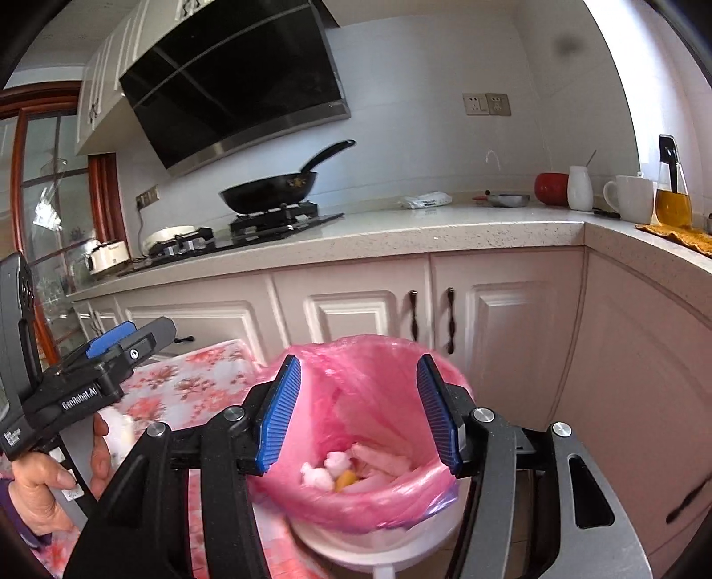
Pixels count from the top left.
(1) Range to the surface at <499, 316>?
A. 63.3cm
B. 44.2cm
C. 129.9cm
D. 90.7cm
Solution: B. 44.2cm
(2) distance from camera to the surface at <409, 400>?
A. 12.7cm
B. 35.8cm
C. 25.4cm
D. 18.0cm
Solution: B. 35.8cm
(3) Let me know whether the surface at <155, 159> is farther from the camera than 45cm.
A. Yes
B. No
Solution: A. Yes
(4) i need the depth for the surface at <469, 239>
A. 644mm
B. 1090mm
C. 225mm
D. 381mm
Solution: D. 381mm
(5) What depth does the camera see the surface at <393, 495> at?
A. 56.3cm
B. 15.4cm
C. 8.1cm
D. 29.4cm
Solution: B. 15.4cm
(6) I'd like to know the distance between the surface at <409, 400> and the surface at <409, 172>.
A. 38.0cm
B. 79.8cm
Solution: B. 79.8cm
